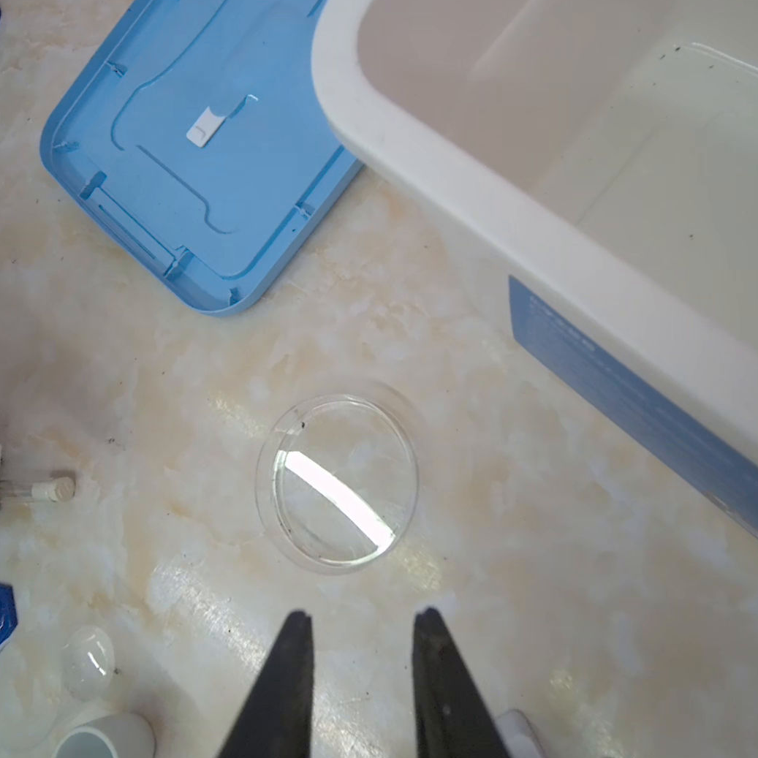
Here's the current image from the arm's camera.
Input: Were the white bin at column 720, row 133 exchanged with an item placed at the very middle of the picture, in which direction, left or right, would the item be carried?
Output: Right
Input: With pixel columns counted from the left edge, is the white bin at column 720, row 133's column minus the centre column negative or positive?
Output: Positive
